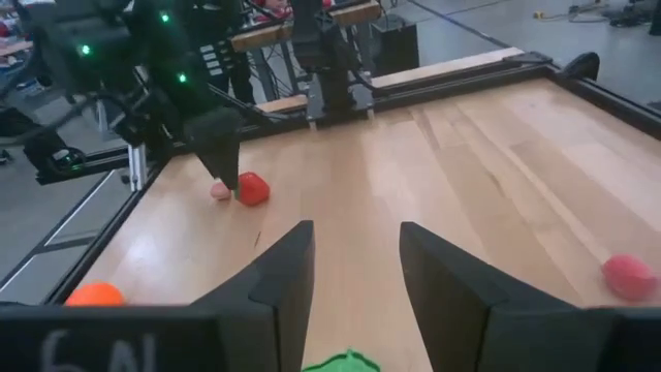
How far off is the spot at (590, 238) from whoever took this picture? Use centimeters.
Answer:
It's roughly 30.6 centimeters from the lens.
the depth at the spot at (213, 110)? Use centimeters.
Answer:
I'd estimate 37.5 centimeters.
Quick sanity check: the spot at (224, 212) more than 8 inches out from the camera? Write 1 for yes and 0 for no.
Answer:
1
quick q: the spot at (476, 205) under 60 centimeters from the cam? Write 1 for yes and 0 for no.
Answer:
1
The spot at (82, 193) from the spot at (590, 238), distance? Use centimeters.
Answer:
That's roughly 305.0 centimeters.
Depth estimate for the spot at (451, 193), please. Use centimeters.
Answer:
Roughly 40.0 centimeters.
